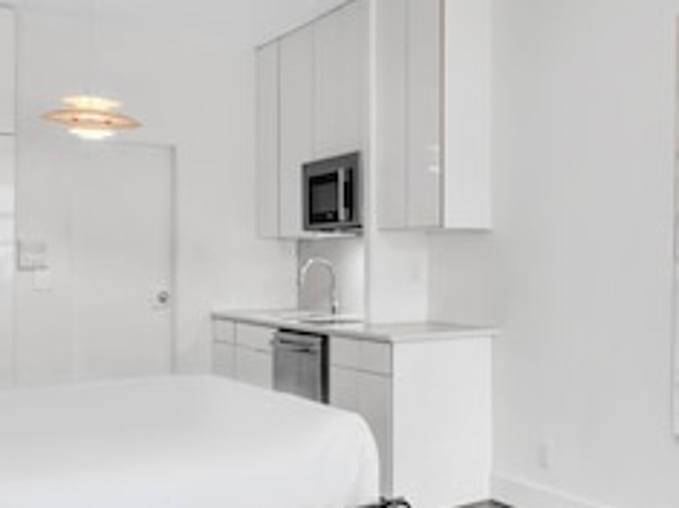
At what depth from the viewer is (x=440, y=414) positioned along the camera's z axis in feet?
13.6

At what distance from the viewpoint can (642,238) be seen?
3.39 metres

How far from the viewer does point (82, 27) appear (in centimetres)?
582

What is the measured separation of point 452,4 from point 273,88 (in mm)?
2006

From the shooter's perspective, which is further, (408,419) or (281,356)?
(281,356)

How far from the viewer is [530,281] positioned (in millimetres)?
4046

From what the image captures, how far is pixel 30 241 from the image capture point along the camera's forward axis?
563 cm

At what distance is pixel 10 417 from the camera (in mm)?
3059

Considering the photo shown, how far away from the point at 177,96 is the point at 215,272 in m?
1.20

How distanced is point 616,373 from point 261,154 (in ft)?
11.1

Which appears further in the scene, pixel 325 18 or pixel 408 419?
pixel 325 18

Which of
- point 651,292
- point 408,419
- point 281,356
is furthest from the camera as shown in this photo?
point 281,356

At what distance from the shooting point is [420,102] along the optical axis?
442 cm

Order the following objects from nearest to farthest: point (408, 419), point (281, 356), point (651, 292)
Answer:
point (651, 292)
point (408, 419)
point (281, 356)

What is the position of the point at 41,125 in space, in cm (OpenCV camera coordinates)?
(-169, -77, 567)

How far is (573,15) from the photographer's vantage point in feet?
12.6

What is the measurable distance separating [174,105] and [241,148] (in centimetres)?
51

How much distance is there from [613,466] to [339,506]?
1.43m

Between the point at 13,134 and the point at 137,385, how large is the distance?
2.49 m

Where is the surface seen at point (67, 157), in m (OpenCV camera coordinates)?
(-1.58, -0.59, 5.76)

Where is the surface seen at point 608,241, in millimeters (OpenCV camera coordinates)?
(1190, -58, 3576)

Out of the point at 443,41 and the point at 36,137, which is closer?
the point at 443,41

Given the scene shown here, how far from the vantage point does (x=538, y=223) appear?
399cm
